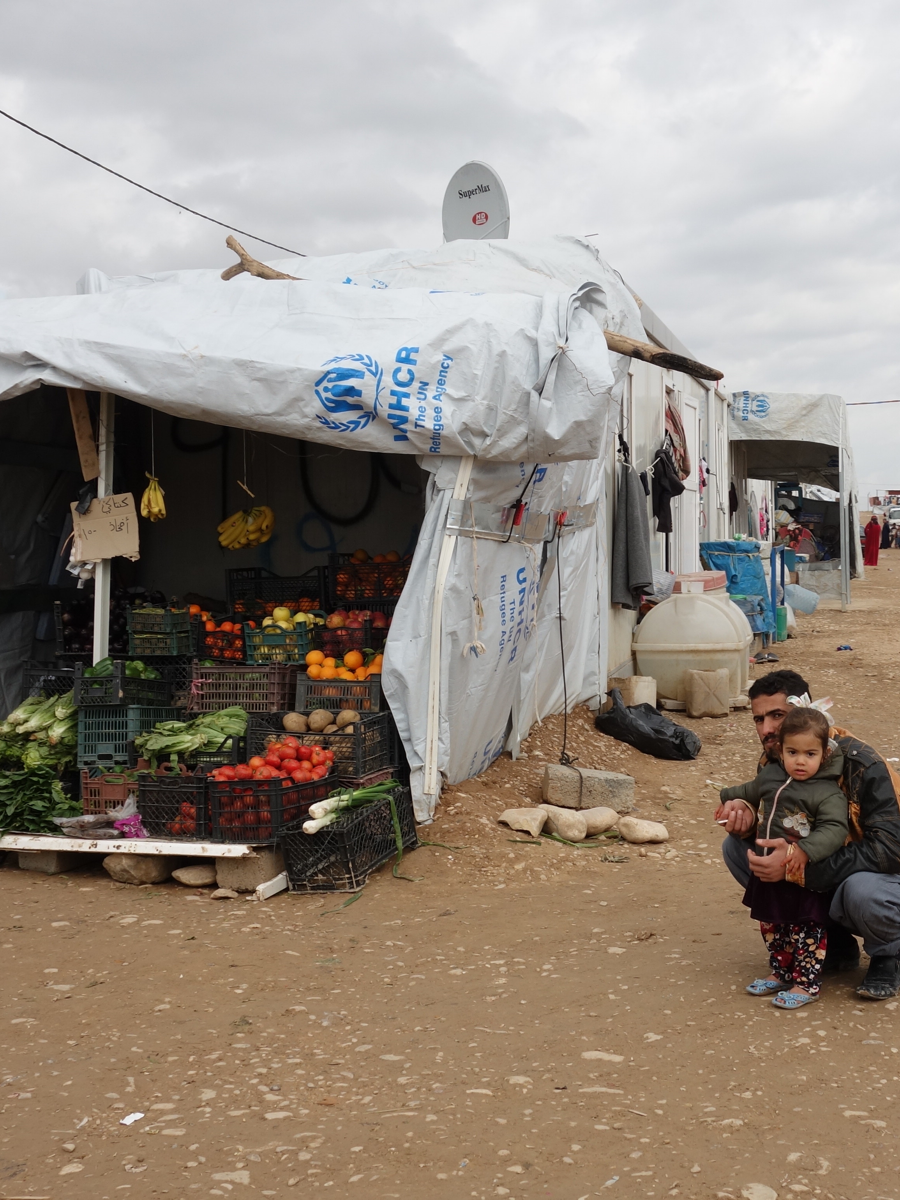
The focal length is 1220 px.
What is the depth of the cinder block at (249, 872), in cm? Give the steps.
Edges: (216, 878), (284, 864)
Physical span: about 32.6 cm
Span in the image = sqrt((284 - 216)^2 + (878 - 864)^2) = 69 px
Depth = focal length * physical span / span in the image = 1220 * 32.6 / 69 = 576.4 cm
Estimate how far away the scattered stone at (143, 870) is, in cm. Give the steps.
Edges: (102, 863), (175, 866)
Physical span: about 34.8 cm
Span in the image = sqrt((175 - 102)^2 + (866 - 863)^2) = 73 px
Depth = focal length * physical span / span in the image = 1220 * 34.8 / 73 = 581.6 cm
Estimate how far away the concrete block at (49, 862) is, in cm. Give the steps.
Edges: (17, 861), (87, 861)
Physical span: about 34.6 cm
Span in the image = 87 - 17 = 70 px
Depth = focal length * physical span / span in the image = 1220 * 34.6 / 70 = 603.0 cm
